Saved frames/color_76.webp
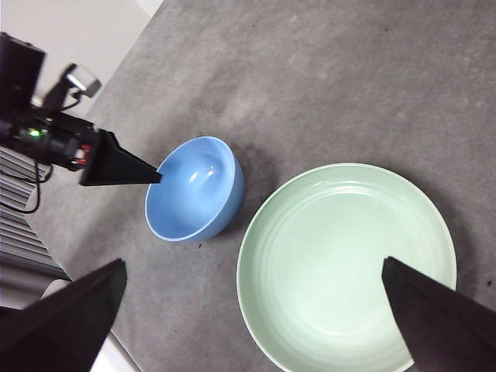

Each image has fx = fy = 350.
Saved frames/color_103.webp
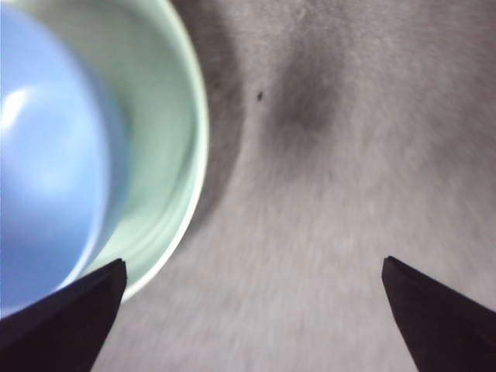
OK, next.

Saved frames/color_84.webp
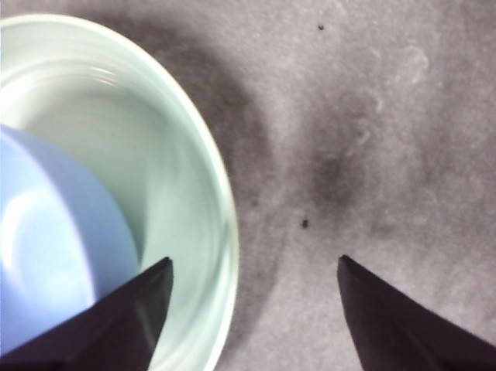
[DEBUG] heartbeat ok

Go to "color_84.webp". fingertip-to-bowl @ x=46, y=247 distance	12.1 cm
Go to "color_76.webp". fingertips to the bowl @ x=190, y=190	36.2 cm
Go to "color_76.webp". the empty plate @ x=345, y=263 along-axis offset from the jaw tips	17.5 cm
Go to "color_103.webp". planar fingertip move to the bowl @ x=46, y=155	left: 12.4 cm and up: 1.3 cm
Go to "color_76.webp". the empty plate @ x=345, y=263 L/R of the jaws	right
